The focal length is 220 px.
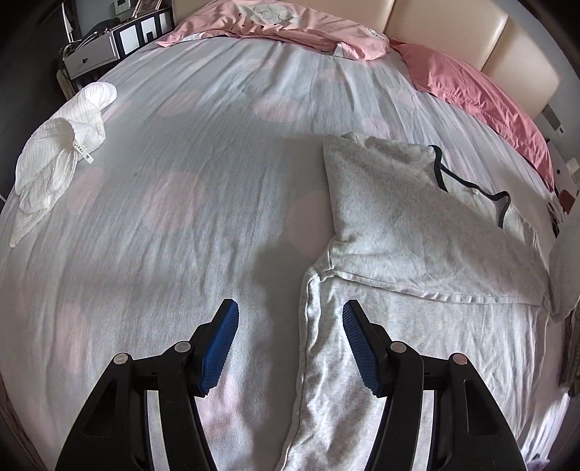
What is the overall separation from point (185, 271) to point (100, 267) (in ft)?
0.33

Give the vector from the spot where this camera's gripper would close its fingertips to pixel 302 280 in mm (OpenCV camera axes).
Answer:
(9, -8, 35)

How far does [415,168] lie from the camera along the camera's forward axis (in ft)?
0.78

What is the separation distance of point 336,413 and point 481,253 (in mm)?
243

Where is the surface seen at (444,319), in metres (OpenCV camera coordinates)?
(0.152, 0.073, 0.171)

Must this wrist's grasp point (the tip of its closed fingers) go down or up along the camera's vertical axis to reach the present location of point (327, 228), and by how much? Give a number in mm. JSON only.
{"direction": "up", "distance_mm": 50}

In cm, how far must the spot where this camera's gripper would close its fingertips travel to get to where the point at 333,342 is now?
5.3

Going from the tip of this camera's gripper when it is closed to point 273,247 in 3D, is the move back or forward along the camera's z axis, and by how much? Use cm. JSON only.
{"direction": "forward", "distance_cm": 5.4}

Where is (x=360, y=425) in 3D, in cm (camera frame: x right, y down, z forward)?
(5.6, 14.3, 12.8)

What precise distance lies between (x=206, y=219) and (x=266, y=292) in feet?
0.28

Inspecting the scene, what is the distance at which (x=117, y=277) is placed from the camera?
0.16 meters

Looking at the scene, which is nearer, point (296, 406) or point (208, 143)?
point (296, 406)

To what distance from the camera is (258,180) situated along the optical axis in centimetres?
20.8

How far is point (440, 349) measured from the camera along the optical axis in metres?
0.16

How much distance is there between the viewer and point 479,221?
0.22 m

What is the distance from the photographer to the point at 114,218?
0.18 meters

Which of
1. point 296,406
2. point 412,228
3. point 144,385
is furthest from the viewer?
point 412,228

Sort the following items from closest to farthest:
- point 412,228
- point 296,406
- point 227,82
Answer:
point 296,406, point 412,228, point 227,82

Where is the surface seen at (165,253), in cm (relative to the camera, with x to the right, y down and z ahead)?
(-10.9, 0.7, 17.4)

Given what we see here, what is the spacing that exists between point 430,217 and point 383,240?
78mm

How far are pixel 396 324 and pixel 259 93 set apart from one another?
338 mm

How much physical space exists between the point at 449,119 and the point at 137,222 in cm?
57.3

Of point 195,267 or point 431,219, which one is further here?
point 431,219

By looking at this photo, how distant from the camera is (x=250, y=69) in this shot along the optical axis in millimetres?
306

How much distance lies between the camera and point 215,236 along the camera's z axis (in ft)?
0.60

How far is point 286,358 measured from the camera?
153mm

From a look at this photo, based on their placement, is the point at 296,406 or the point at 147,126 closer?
the point at 296,406
